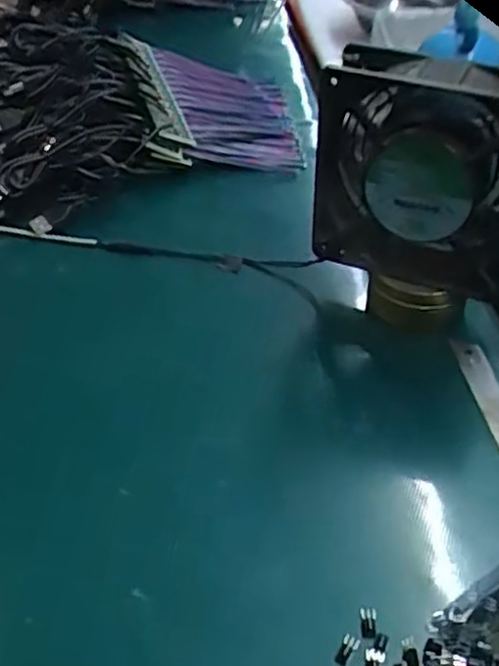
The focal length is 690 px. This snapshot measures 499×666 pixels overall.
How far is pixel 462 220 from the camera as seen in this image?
0.368 m

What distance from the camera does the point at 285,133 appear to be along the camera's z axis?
59.3 cm

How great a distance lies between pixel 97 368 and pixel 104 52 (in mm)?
256

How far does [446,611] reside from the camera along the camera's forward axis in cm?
29.0

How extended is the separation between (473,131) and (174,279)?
23.6cm

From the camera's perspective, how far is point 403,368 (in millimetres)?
454

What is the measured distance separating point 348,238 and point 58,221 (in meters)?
0.221

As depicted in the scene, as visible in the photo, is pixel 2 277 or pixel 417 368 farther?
pixel 2 277

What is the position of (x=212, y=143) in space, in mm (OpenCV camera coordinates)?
(-30, -155, 575)

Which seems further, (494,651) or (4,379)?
(4,379)

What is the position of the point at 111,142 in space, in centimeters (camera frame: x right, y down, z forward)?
(-10.6, -14.6, 54.2)

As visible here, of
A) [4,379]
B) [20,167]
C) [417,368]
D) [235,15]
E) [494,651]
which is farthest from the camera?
[235,15]

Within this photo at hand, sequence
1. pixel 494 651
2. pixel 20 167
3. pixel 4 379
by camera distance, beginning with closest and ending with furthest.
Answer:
pixel 494 651
pixel 20 167
pixel 4 379

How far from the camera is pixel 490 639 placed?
27.3 cm

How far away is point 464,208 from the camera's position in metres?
0.362

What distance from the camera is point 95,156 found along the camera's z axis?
537 millimetres

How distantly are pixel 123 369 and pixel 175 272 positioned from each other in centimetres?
11.7

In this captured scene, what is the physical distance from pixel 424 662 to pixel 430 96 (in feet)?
0.865

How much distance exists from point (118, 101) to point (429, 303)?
30.2 cm

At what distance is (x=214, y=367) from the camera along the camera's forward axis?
1.757ft

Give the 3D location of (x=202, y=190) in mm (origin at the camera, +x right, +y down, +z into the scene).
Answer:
(-38, -116, 570)

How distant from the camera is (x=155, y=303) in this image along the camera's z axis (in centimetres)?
52.0

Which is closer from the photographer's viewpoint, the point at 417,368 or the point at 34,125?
the point at 417,368
